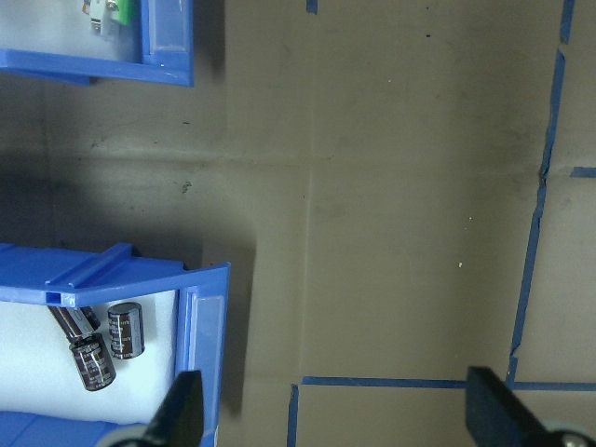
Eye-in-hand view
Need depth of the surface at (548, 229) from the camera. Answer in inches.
16.7 inches
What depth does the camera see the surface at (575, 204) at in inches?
16.5 inches
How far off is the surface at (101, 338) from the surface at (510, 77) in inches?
17.7 inches
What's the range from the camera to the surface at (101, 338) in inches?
15.9 inches
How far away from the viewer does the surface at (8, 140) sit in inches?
15.5 inches
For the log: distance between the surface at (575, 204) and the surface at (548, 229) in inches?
1.4 inches
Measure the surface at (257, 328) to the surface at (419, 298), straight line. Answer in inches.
6.6 inches
